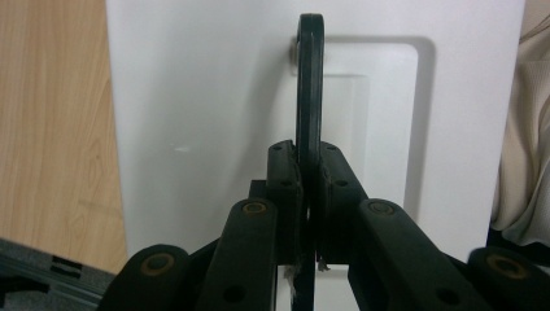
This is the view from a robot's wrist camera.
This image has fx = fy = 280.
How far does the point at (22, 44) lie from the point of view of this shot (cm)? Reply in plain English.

Seen from the camera, the point at (22, 44) lies at a depth of 32.8 centimetres.

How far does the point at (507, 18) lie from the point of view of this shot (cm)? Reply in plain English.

Seen from the camera, the point at (507, 18) lies at a depth of 12.3 centimetres.

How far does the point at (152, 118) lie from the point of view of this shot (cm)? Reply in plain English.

Seen from the camera, the point at (152, 118) lies at a depth of 15.0 centimetres.

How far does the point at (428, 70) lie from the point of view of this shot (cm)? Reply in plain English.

Seen from the camera, the point at (428, 70) lies at a depth of 13.4 centimetres.

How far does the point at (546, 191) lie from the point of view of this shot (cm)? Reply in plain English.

Seen from the camera, the point at (546, 191) lies at a depth of 33.3 centimetres.

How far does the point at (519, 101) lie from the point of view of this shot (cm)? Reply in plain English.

Seen from the camera, the point at (519, 101) lies at a depth of 33.2 centimetres.

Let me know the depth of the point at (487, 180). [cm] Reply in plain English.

The camera sees the point at (487, 180) at a depth of 14.9 centimetres.

